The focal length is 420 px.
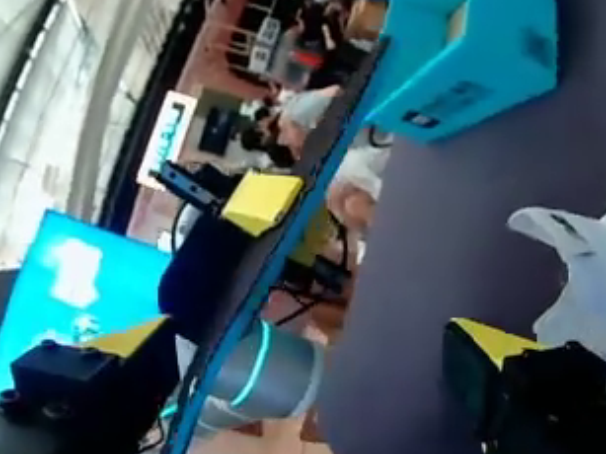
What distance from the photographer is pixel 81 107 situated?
5.433 meters

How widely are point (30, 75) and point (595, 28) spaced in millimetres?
6504

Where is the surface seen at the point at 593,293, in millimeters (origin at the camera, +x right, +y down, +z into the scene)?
(140, 37, 166)

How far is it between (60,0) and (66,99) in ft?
5.244

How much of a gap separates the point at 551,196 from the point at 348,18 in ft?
16.392

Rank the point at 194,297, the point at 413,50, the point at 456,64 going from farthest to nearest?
the point at 413,50
the point at 456,64
the point at 194,297

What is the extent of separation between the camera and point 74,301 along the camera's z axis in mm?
1374

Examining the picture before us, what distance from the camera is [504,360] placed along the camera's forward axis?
3.22 inches

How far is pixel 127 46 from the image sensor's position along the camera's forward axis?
547.9 centimetres

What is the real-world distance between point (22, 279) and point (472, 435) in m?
1.545

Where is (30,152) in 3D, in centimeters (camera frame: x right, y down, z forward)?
(-402.7, -95.5, 512.0)

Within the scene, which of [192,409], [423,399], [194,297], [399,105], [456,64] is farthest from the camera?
[399,105]

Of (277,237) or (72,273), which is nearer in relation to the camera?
(277,237)

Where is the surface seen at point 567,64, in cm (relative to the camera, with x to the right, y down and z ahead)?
(31.6, -18.3, 39.3)

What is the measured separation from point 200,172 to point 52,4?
678.5 centimetres

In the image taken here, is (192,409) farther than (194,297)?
No

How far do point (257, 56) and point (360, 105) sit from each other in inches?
219.70

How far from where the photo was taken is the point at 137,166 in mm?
6448

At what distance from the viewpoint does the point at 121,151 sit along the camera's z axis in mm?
6366

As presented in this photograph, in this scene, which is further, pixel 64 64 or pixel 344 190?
pixel 64 64

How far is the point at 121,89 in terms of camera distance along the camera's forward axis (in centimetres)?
597.7

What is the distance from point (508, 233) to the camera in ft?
1.520

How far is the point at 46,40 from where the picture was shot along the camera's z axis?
15.952ft
